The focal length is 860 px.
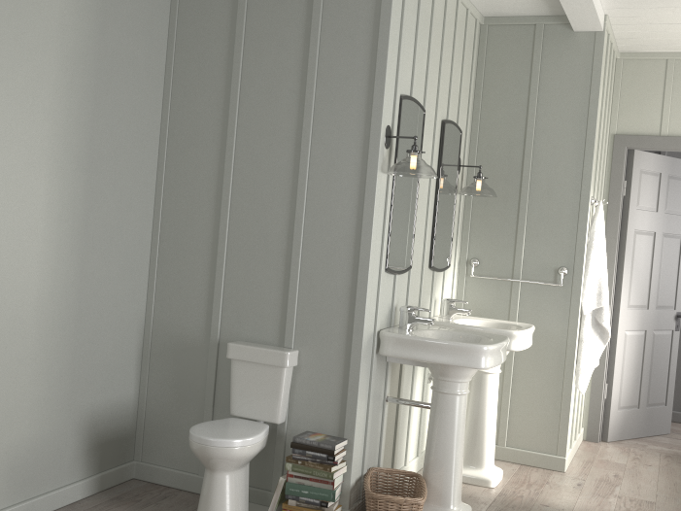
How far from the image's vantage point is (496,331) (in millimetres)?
4670

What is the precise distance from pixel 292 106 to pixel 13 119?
4.25 ft

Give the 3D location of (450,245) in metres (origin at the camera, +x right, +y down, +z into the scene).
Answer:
(0.66, -0.06, 5.22)

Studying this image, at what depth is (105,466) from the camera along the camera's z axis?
4145mm

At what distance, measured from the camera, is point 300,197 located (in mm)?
4025

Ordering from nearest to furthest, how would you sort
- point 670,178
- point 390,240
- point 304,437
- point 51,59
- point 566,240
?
point 51,59 → point 304,437 → point 390,240 → point 566,240 → point 670,178

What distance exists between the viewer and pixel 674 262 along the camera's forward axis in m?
6.62

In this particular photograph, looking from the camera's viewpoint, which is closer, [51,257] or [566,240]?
[51,257]

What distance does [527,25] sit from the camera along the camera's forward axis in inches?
213

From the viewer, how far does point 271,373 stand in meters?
3.96

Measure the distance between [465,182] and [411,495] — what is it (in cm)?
215

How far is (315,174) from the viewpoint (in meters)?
4.01

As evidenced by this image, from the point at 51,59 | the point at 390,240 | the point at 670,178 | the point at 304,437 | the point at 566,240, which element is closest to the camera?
the point at 51,59

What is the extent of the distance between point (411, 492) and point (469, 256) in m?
1.82

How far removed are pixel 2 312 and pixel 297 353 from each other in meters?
1.33

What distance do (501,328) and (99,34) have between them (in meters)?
2.81

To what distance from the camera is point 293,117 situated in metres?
4.05

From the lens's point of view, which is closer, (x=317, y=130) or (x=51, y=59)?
(x=51, y=59)

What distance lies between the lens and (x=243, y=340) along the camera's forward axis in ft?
13.6

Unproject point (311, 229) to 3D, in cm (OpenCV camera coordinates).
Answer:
(-14, -12, 402)

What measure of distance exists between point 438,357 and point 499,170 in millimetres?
1898

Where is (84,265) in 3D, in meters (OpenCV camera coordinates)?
(-1.16, 0.05, 3.85)

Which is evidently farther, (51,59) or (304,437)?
(304,437)
